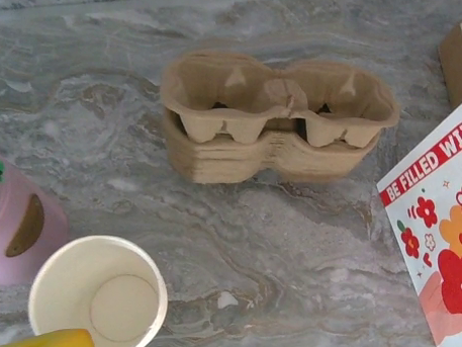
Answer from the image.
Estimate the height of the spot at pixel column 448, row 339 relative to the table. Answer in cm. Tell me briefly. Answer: It's 3 centimetres up.
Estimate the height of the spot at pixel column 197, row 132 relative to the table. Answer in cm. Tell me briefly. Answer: Its height is 15 centimetres.
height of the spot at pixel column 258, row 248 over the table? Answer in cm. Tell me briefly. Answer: Its height is 0 centimetres.
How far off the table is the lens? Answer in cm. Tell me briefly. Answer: It's 46 centimetres up.
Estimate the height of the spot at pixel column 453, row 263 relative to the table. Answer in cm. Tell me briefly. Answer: Its height is 9 centimetres.
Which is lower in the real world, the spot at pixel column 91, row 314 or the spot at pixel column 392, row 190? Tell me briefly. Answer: It's the spot at pixel column 392, row 190.
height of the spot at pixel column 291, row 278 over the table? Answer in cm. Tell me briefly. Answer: It's 0 centimetres up.
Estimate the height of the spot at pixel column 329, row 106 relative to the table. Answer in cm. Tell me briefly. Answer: Its height is 11 centimetres.
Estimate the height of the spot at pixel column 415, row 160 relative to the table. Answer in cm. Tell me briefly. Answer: Its height is 10 centimetres.
